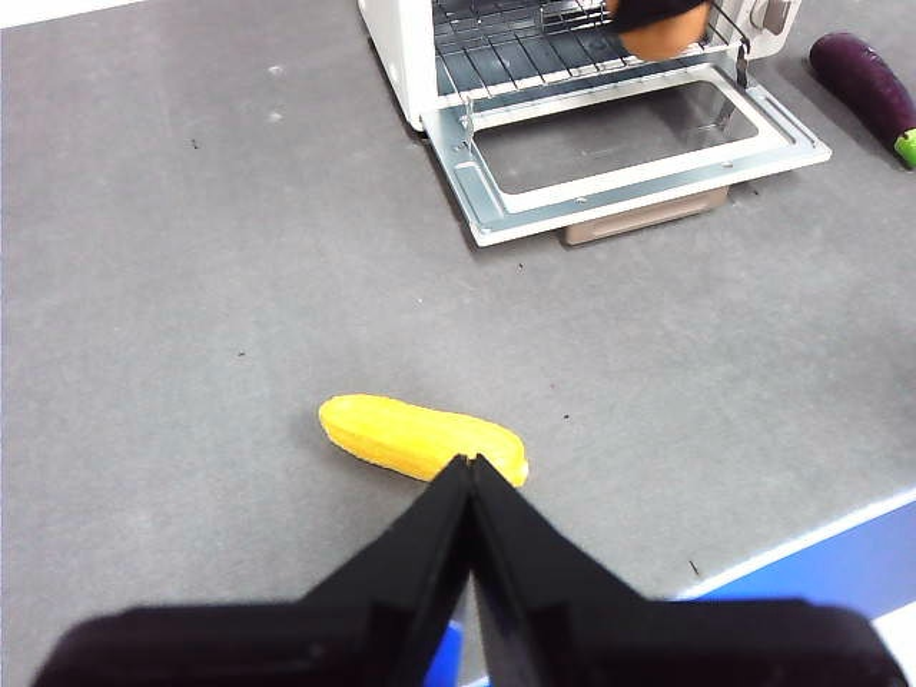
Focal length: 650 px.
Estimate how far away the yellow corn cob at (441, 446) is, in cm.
39.4
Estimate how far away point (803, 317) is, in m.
0.468
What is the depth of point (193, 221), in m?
0.538
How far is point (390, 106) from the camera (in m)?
0.620
